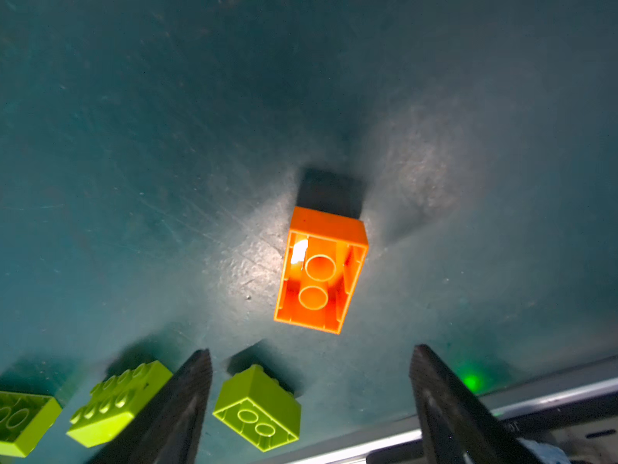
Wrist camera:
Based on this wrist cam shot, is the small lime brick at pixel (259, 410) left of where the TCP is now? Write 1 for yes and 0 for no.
1
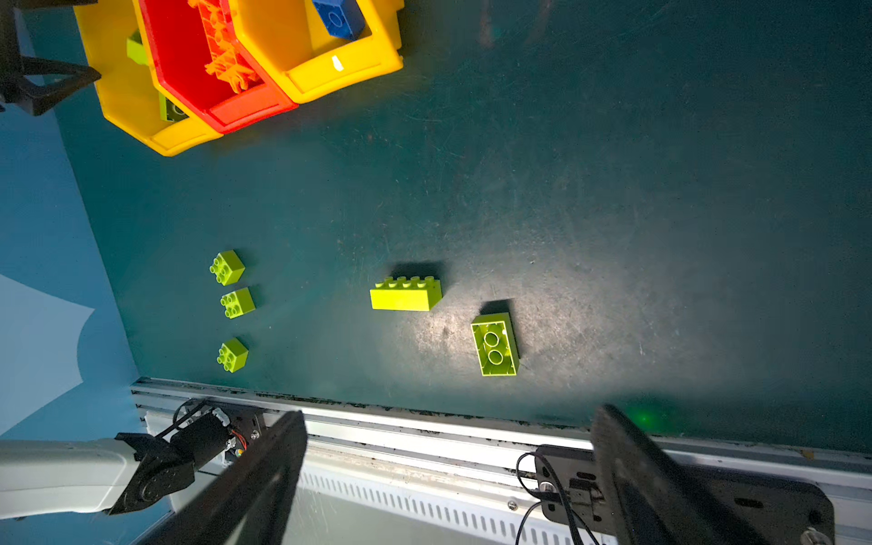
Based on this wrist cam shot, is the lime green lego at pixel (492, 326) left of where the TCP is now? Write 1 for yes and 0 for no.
0
